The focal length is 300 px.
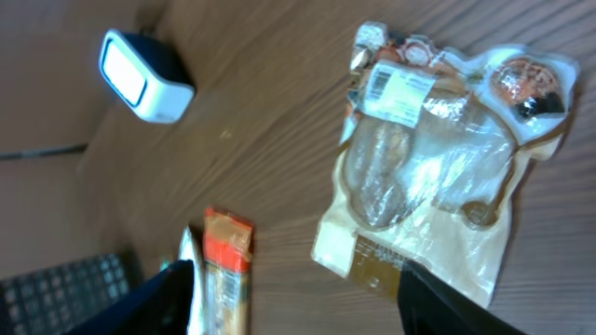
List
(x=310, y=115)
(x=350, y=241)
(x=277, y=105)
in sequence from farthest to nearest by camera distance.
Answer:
(x=277, y=105) > (x=310, y=115) > (x=350, y=241)

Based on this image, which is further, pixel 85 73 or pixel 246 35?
pixel 85 73

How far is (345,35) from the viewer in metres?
0.281

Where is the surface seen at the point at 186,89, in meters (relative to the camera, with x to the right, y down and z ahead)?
(-0.162, -0.114, 0.451)

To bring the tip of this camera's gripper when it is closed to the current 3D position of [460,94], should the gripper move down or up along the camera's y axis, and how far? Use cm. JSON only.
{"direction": "up", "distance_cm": 8.6}

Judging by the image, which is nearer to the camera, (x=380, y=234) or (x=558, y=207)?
(x=558, y=207)

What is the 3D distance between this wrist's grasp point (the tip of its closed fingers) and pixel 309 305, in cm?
30.9

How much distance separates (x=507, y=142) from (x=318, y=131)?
16.8 cm

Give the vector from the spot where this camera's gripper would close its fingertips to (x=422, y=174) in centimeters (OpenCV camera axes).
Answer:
(10.2, -2.8, 14.6)

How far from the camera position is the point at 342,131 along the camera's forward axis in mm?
299

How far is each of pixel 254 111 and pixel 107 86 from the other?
1.534 feet

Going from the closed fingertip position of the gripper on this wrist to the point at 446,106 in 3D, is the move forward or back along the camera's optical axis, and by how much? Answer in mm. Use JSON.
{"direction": "forward", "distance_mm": 123}

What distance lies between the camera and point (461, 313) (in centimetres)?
6.2

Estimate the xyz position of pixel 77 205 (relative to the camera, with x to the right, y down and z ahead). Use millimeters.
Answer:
(-793, 142, 1091)

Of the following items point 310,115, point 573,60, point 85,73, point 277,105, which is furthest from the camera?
point 85,73

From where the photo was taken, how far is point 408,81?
23.0cm

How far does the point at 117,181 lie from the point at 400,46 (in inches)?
30.17

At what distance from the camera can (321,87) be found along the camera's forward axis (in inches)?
12.15

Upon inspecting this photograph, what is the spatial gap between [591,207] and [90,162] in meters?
1.070

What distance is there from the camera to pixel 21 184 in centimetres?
98.1

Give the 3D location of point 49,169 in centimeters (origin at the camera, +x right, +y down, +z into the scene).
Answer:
(-84.4, 1.2, 102.8)

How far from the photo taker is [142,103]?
0.452 m

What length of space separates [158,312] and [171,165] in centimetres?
52.1

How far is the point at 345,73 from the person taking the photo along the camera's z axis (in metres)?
0.288

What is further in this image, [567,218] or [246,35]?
[246,35]

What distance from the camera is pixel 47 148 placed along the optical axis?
882 millimetres

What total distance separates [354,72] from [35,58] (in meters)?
0.554
